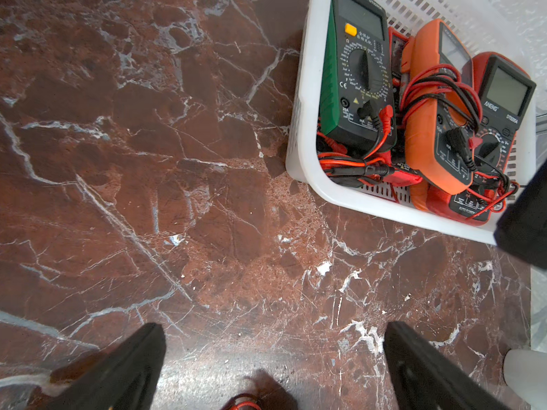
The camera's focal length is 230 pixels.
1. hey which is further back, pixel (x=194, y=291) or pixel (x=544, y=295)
Pixel (x=544, y=295).
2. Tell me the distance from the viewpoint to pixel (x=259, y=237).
About 25.1 cm.
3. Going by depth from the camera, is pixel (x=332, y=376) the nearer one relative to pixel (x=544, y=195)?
No.
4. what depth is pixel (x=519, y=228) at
About 11.6 cm.
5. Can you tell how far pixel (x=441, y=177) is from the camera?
About 21.4 cm.
